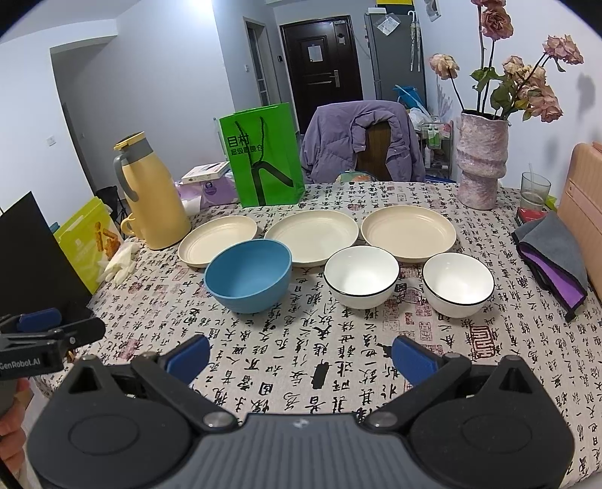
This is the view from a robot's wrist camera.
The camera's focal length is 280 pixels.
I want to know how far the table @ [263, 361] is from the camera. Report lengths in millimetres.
394mm

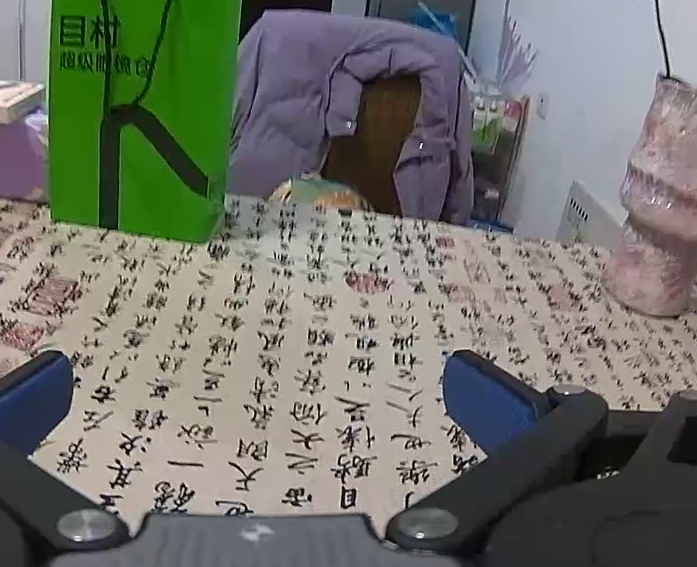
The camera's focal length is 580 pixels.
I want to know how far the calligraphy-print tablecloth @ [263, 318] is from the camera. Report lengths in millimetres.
487mm

